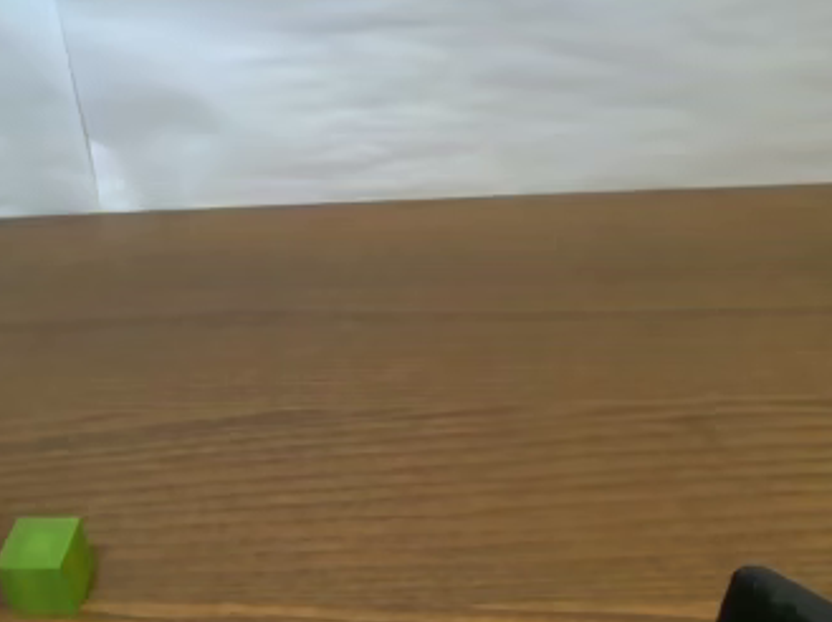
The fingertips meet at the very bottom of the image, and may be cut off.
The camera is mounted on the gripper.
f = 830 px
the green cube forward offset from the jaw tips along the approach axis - 139 millimetres
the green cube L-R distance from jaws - 109 millimetres to the left
